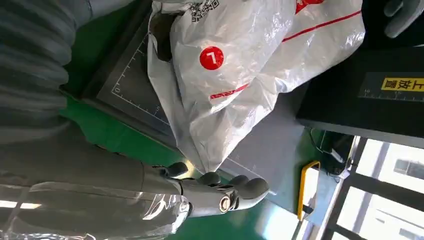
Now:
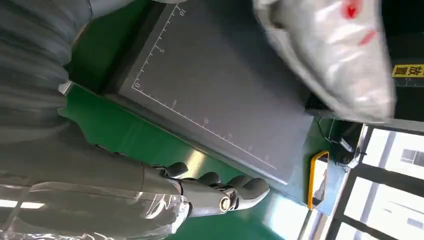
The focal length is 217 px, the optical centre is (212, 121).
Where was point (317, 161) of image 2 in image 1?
[308, 171]
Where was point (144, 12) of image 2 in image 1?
[128, 15]
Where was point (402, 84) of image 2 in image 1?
[392, 98]
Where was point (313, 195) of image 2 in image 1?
[304, 205]
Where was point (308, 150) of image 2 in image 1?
[298, 160]
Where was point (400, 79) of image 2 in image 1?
[389, 92]
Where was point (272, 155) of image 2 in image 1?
[260, 165]
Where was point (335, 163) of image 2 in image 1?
[326, 173]
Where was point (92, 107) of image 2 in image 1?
[71, 111]
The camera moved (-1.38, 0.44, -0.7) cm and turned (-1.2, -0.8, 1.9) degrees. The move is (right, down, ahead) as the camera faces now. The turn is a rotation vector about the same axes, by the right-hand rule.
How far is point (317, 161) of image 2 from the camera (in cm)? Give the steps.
In image 1: (308, 171)
Lens distortion: small
With the camera's turn undone = (308, 171) rotated by (1.2, 0.8, -1.9) degrees = (313, 163)
Parallax in x = 313 − 317 = -4 px, too small to triangulate
Estimated depth ≈ 50.2 cm
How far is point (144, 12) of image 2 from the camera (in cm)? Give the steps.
In image 1: (128, 15)
Lens distortion: small
With the camera's turn undone = (128, 15) rotated by (1.2, 0.8, -1.9) degrees = (127, 13)
Parallax in x = 127 − 144 = -17 px
Pixels from centre = 127 − 212 = -85 px
Depth = (focal length × move right − pixels from centre × move ahead) ÷ parallax = (217 × (-1.38) − (-85) × (-0.7)) ÷ (-17) = (-299.46 − 59.5) ÷ (-17) = -358.96 ÷ (-17) = 21.1 cm
